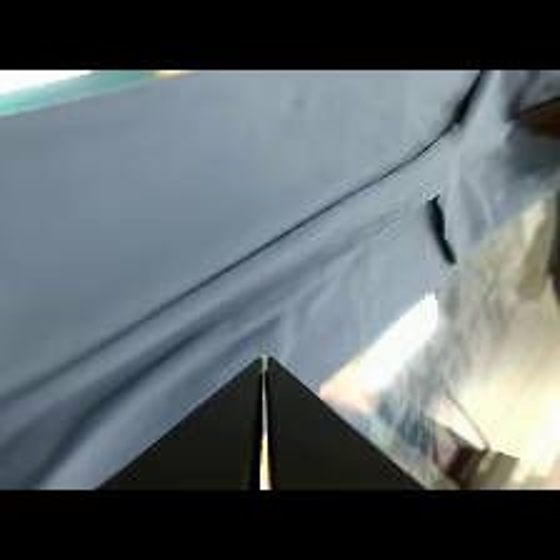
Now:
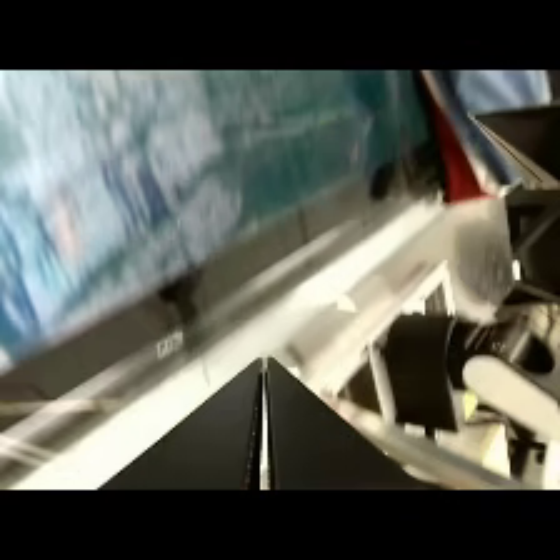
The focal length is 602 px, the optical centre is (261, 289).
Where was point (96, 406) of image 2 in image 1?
out of view
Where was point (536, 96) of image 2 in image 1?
out of view
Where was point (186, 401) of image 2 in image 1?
out of view
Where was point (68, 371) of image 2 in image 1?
out of view
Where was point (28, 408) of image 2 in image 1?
out of view
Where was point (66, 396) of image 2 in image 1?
out of view
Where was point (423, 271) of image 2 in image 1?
out of view
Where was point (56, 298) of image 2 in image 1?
out of view
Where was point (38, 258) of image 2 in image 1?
out of view
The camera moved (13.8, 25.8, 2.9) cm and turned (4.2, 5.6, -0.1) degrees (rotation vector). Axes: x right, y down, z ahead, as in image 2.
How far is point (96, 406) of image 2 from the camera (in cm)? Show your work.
Same point in image 1: out of view, so can't triangulate
Depth by eye ~ 40.3 cm
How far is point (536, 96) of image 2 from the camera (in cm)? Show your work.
Same point in image 1: out of view, so can't triangulate
Depth by eye ~ 81.8 cm
